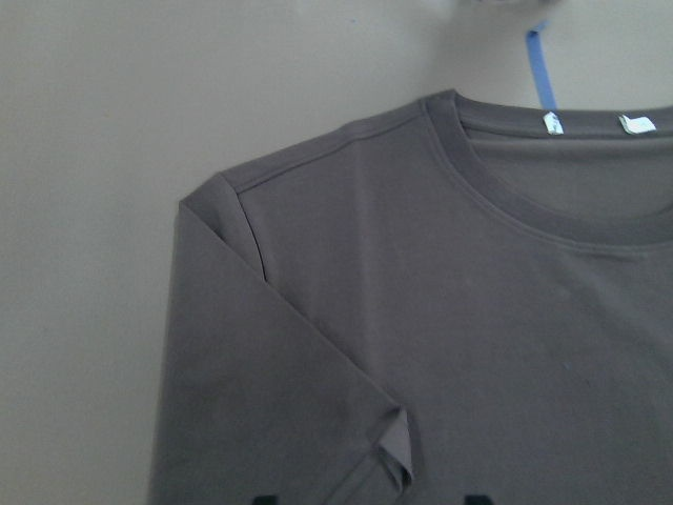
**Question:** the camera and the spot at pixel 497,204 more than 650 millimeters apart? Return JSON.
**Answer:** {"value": false}

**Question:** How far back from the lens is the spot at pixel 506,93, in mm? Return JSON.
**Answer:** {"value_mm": 318}

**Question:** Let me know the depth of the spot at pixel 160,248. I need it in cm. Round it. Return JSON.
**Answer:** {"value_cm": 27}

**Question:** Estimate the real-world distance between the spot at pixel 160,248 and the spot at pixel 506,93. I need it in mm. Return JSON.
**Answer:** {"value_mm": 236}

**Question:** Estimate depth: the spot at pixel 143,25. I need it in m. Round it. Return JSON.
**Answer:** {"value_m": 0.33}

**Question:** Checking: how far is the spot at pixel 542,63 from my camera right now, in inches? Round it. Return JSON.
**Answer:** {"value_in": 13}

